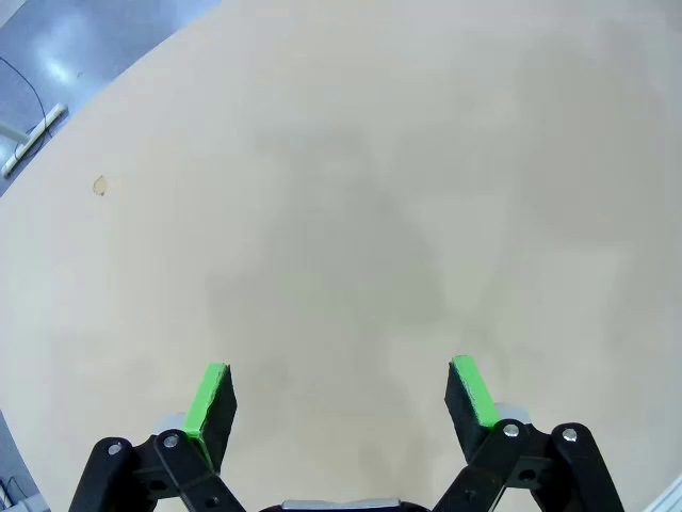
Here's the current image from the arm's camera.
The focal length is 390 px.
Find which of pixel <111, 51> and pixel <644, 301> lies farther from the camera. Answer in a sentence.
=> Pixel <111, 51>, it's more distant.
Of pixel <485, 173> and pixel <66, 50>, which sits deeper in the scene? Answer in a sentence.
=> That's pixel <66, 50>.
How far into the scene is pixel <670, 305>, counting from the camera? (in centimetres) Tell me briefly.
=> Approximately 22.4 cm.
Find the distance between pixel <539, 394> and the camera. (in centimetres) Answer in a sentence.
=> The camera is 23.2 cm from pixel <539, 394>.
